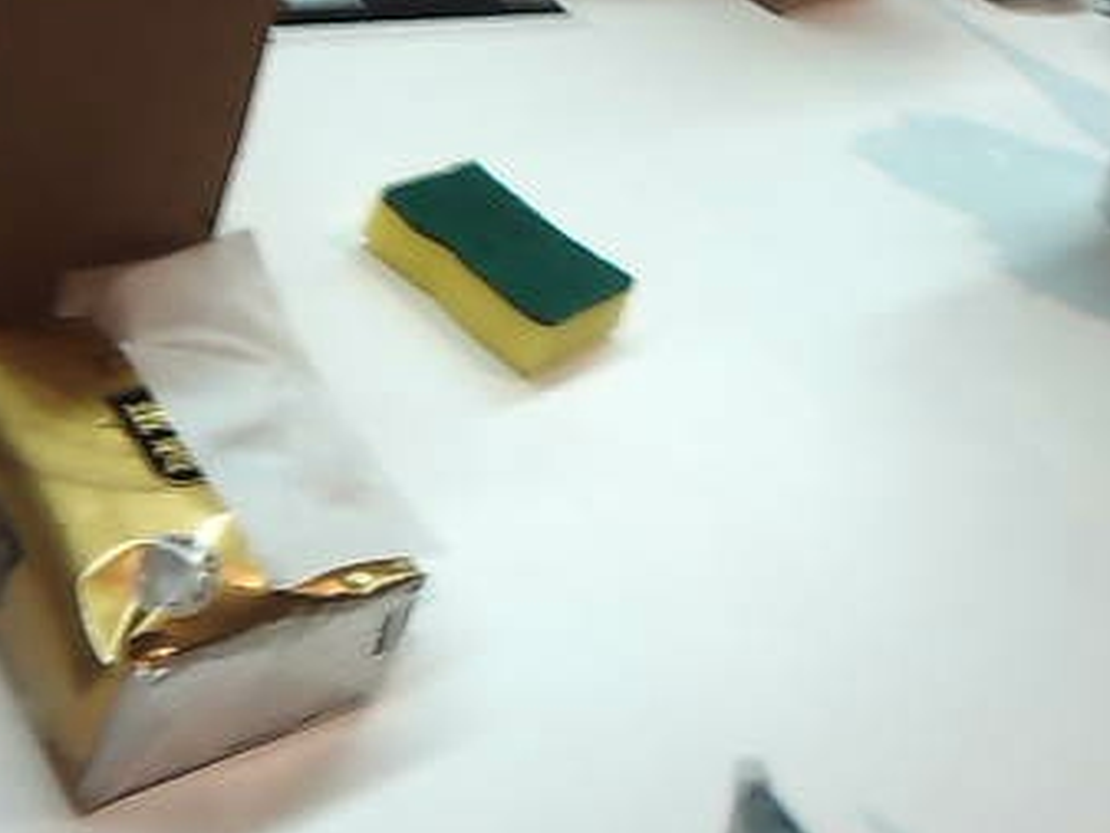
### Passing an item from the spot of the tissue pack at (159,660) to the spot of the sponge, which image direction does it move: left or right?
right

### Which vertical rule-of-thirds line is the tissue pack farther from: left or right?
right

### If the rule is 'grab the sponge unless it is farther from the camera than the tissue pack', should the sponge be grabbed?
no

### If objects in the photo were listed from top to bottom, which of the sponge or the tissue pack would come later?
the tissue pack

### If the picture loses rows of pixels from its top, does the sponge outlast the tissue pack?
no

